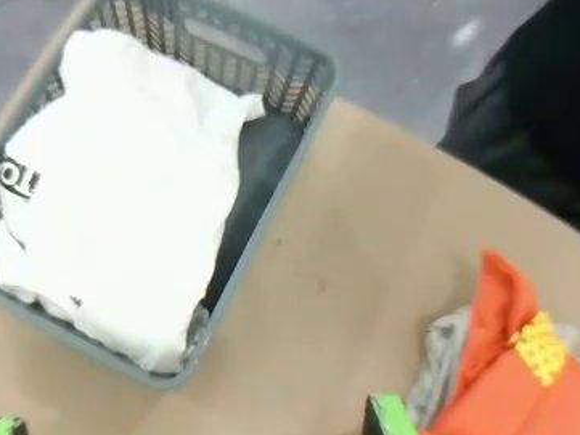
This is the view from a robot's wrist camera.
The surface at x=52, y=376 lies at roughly 48.9cm from the camera.
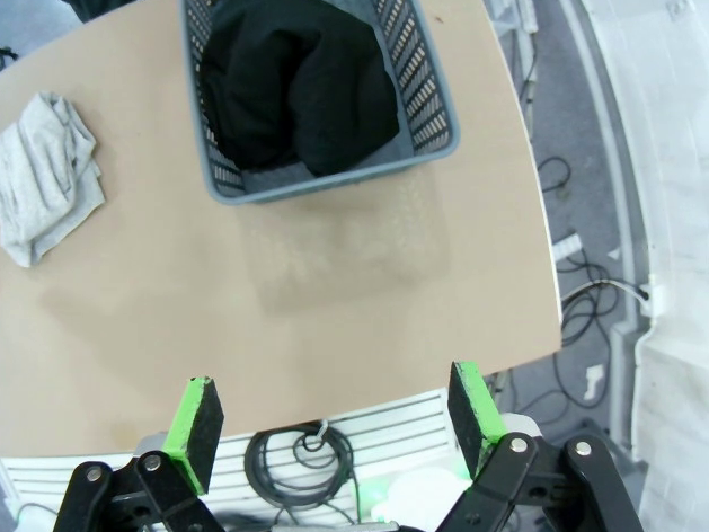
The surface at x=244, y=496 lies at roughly 62.0cm from the camera.
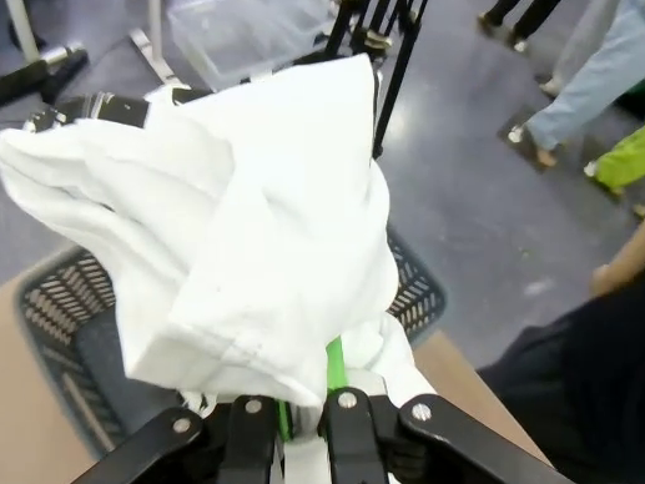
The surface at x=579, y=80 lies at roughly 154.0cm from the camera.
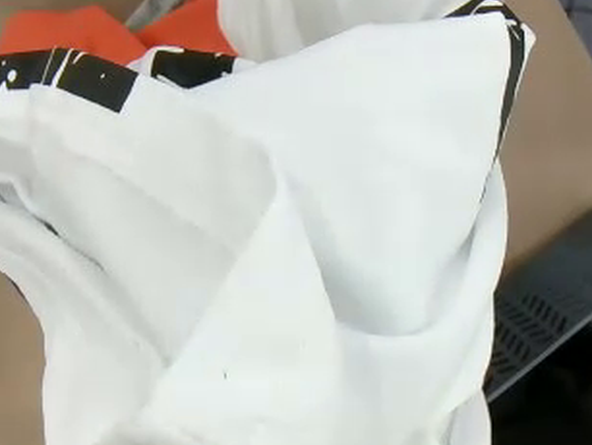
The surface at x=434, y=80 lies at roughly 10.5cm from the camera.
